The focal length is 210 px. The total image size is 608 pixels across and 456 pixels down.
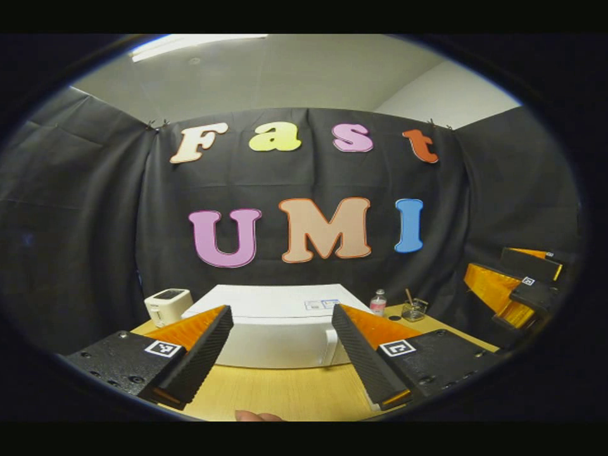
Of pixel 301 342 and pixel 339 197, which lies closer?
pixel 301 342

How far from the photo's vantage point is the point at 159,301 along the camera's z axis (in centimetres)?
46.4

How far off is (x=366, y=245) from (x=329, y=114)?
25.91 inches

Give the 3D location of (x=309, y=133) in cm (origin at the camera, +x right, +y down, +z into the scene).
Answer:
(3.2, -45.1, 76.6)

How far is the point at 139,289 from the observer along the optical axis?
25.25 inches

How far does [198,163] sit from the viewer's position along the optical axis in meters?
0.699

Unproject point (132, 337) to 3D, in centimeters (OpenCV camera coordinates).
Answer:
(-7.4, 5.6, 5.2)

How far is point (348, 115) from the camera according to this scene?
77.3 cm

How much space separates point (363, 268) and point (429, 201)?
45.1cm

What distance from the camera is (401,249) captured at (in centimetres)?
75.5

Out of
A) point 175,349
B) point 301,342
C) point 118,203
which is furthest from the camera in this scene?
point 118,203

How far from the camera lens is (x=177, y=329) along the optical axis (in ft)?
0.259

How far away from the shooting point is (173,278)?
0.679 metres

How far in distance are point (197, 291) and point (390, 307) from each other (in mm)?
782

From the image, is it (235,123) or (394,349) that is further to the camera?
(235,123)

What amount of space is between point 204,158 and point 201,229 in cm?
33.3

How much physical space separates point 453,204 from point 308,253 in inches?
27.05

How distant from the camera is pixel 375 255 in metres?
0.782

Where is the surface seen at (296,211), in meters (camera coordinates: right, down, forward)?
(-0.028, -0.067, 0.740)

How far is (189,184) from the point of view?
2.274 feet

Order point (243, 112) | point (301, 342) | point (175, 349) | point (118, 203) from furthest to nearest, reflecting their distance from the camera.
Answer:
1. point (243, 112)
2. point (118, 203)
3. point (301, 342)
4. point (175, 349)

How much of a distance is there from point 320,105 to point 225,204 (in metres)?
1.546
